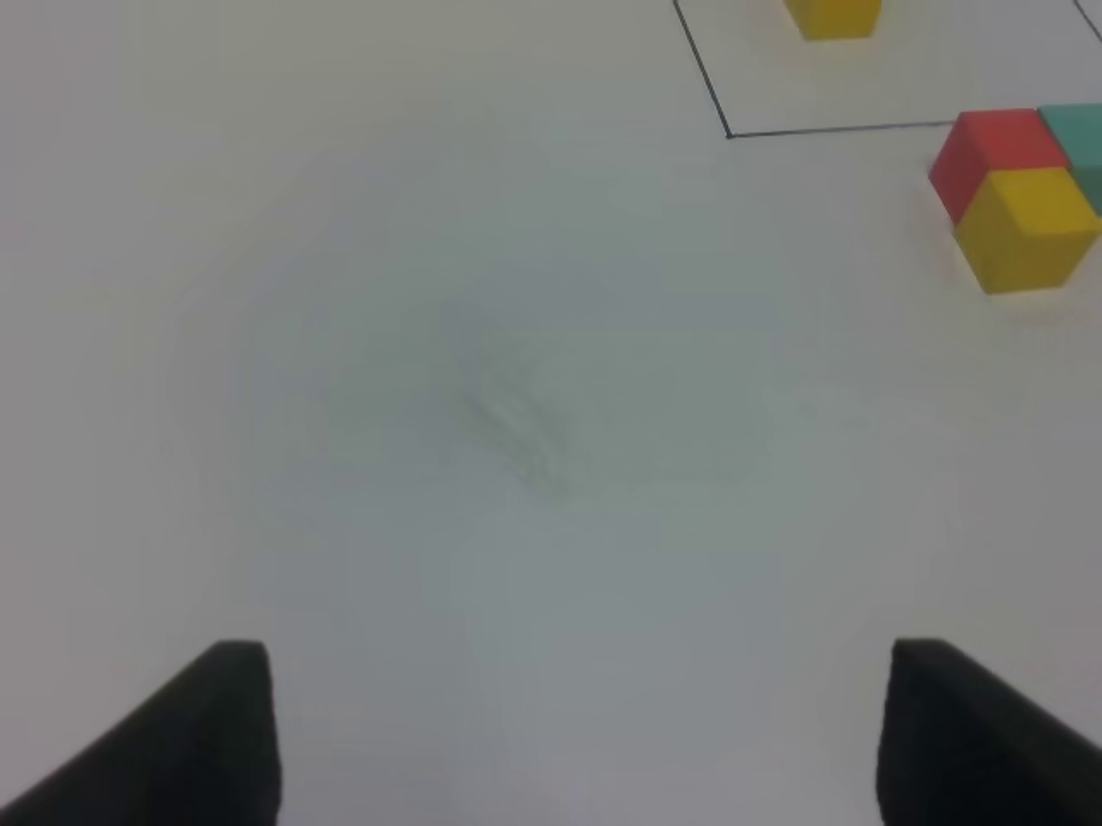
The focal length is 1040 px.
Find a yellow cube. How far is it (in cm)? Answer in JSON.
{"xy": [1027, 231], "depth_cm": 42.0}
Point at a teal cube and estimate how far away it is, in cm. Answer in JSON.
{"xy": [1077, 121], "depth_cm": 44.6}
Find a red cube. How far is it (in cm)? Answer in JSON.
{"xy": [1008, 138], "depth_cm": 44.1}
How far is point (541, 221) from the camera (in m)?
0.436
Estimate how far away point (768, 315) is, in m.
0.420
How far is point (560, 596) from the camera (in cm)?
34.4
